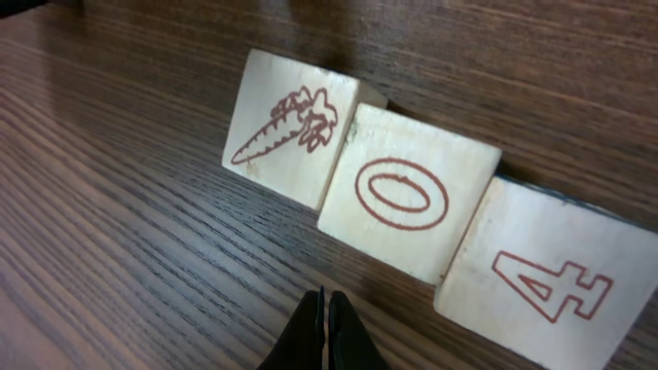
**Question:** Find a carrot cube. Give the pixel, then the depth in mm.
**Answer:** (290, 127), 75 mm

**Question:** Please identify which of pixel (129, 73) and pixel (370, 330) is nearest the camera.
**Answer:** Pixel (370, 330).

